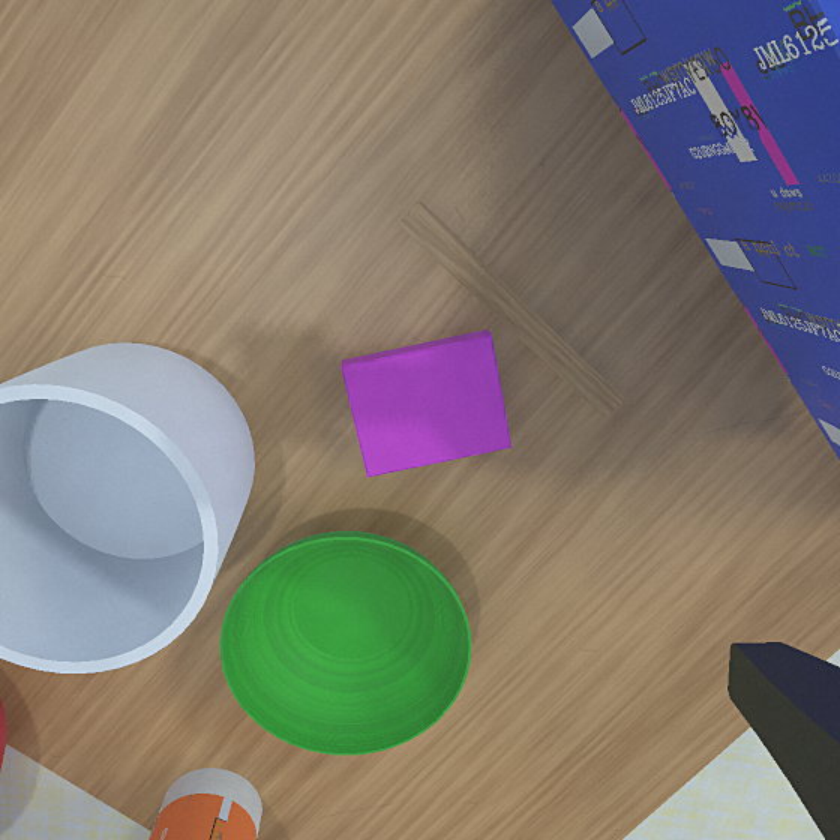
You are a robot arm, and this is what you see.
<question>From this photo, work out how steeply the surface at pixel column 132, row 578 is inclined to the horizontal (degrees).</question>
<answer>88</answer>
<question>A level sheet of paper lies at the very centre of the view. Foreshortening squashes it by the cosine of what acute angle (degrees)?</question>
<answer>17</answer>
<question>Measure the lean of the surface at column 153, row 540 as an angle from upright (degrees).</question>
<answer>90</answer>
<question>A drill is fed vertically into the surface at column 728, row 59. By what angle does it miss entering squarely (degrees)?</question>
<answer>90</answer>
